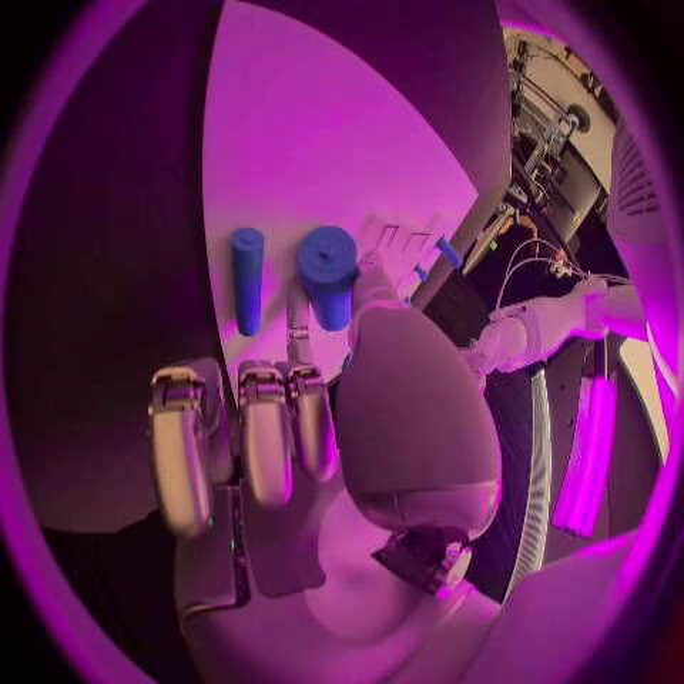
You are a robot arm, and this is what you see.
**Let me check the distance from the blue rod at (x=245, y=280) to pixel (x=304, y=166). Report lengths in meters. Round it.**
approx. 0.05 metres

**Compared with pixel (x=304, y=166), is pixel (x=268, y=275) farther from the camera? Reply YES or NO.**
YES

**Between pixel (x=214, y=281) and pixel (x=341, y=203), which is at greater depth?**
pixel (x=341, y=203)

**Range to the blue rod at (x=245, y=280) in meters? Round it.**
approx. 0.08 metres

